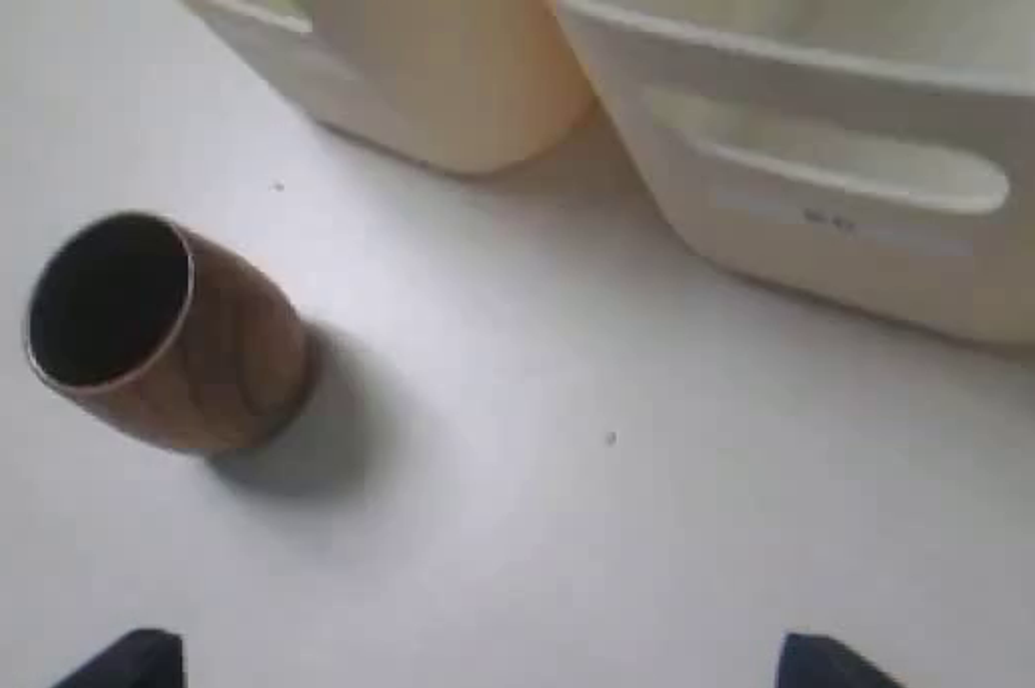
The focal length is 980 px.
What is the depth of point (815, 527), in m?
0.289
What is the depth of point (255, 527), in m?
0.361
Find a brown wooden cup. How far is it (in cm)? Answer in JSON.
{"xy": [227, 361], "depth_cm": 31.7}
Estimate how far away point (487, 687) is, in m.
0.310
